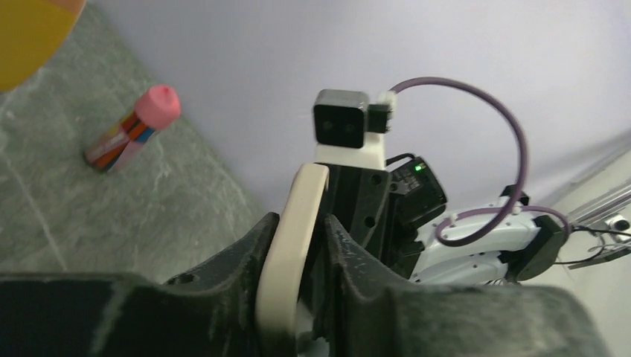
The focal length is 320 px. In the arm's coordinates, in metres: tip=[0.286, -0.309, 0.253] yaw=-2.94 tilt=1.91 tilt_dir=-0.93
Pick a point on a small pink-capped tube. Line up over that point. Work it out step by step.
Small pink-capped tube: at (156, 111)
Spot straight below the gripper: below the image
Error right in the image ~ -0.124 m
Error up in the image ~ 0.221 m
Image right, in the arm's axes = (cos(yaw), sin(yaw)) = (cos(-2.94), sin(-2.94)) = (-0.980, -0.200)
Image up, in the arm's axes = (-sin(yaw), cos(yaw)) = (0.200, -0.980)
Move = error right * image right + error up * image up = -0.124 * (-0.980, -0.200) + 0.221 * (0.200, -0.980) = (0.166, -0.192) m
Goal = tip + move = (0.286, -0.309) + (0.166, -0.192) = (0.452, -0.501) m
Length of the move = sqrt(0.166**2 + (-0.192)**2) = 0.254 m
Already lined up (within 0.02 m)? 0.254 >= 0.02, so no
